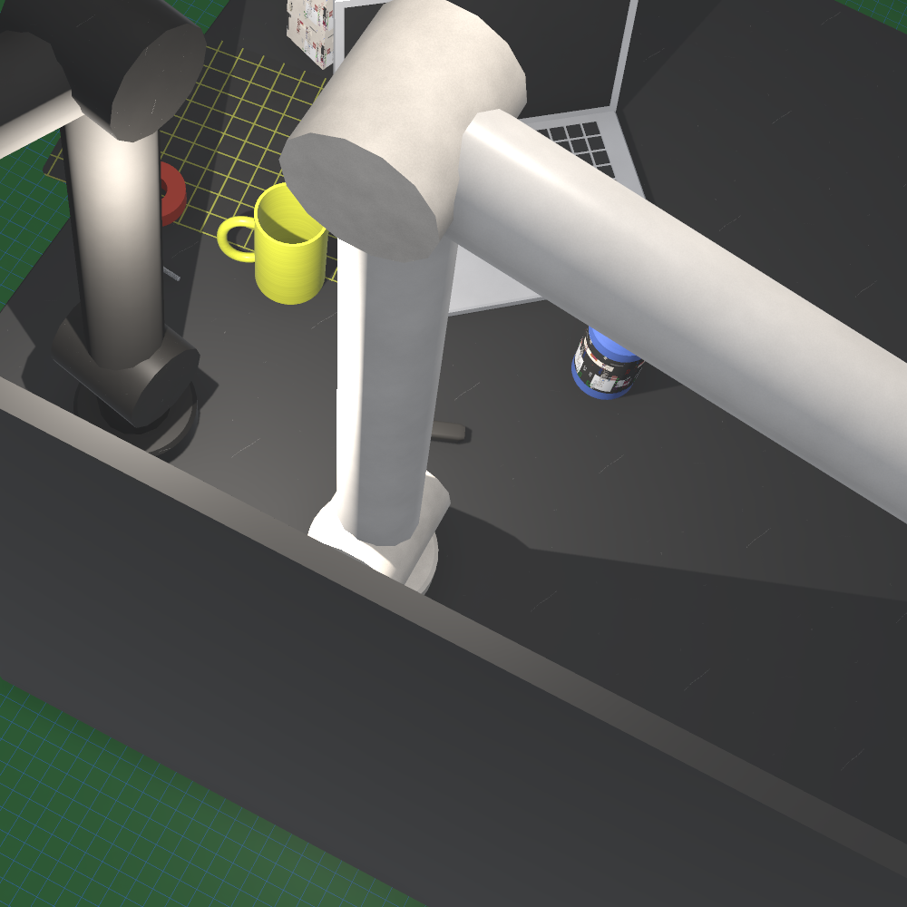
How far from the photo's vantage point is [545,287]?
75.6 centimetres

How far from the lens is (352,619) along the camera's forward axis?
1.009m

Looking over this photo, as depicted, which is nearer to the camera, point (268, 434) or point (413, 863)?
point (268, 434)

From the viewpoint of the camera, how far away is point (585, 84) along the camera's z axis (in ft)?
5.106

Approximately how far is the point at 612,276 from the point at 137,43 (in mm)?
345

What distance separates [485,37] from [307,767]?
0.995 metres

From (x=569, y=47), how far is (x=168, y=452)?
589 mm

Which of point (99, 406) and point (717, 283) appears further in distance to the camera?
point (99, 406)

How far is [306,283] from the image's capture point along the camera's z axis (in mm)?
1442

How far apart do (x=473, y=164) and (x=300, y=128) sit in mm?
89

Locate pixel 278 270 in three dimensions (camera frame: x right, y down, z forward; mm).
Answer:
(-170, -178, 1414)

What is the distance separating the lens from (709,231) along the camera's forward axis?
61.78 inches

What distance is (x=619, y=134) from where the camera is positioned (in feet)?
5.215

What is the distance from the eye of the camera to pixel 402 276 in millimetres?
834

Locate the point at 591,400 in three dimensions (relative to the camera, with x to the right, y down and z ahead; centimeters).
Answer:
(14.0, -5.4, 147.3)

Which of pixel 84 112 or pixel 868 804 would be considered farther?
pixel 868 804

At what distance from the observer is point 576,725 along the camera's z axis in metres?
0.974

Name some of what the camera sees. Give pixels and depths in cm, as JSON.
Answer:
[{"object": "mug", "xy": [278, 260], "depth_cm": 139.7}]
